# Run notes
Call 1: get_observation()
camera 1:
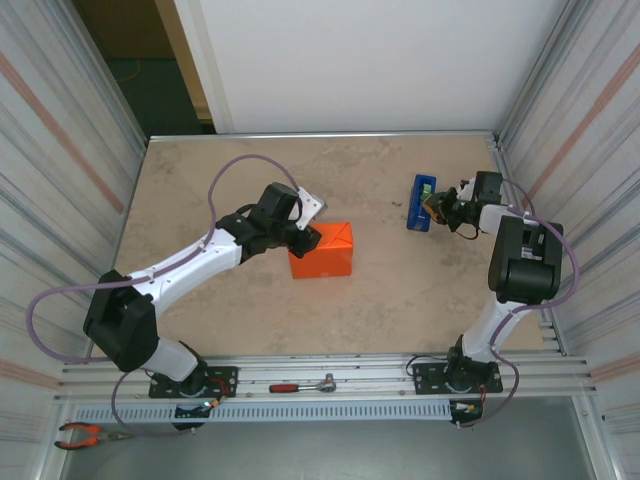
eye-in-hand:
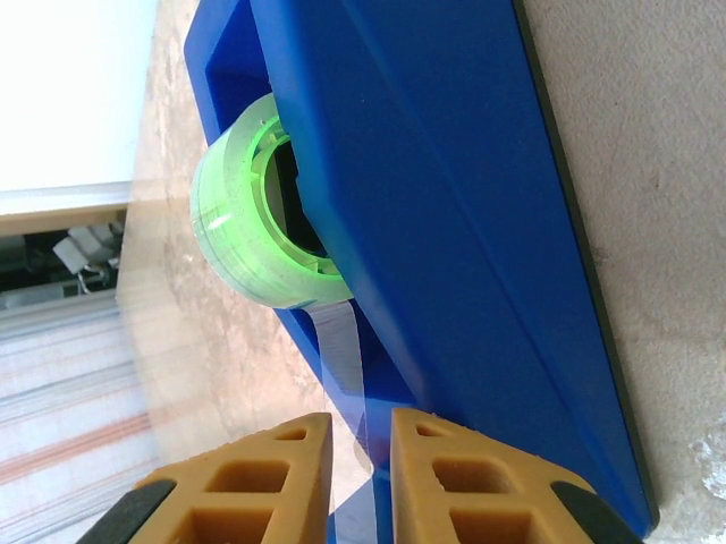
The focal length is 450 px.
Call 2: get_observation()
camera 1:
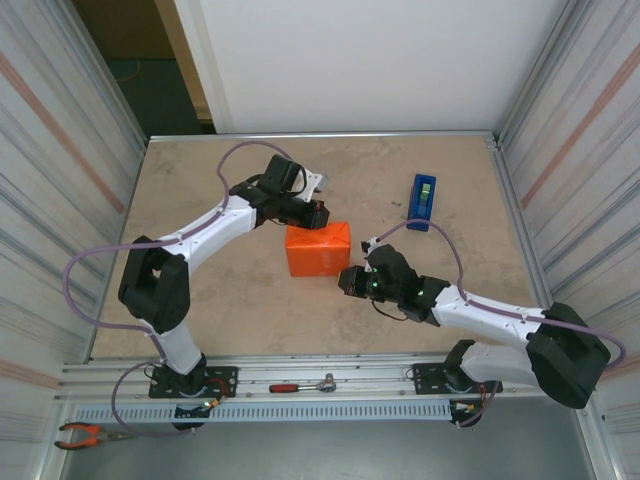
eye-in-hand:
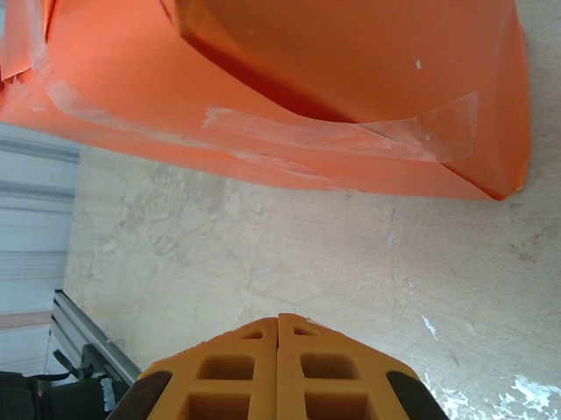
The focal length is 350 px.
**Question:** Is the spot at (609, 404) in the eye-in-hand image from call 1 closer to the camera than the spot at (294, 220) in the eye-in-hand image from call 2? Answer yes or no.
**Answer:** yes

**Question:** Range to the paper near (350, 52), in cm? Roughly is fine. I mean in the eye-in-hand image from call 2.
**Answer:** 6 cm

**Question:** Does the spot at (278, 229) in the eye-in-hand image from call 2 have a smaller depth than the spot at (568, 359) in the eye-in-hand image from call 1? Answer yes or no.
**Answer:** no

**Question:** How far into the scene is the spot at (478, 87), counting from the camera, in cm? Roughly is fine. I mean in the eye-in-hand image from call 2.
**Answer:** 9 cm

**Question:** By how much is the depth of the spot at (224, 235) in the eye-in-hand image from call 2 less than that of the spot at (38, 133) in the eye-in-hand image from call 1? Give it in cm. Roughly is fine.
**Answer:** 24 cm

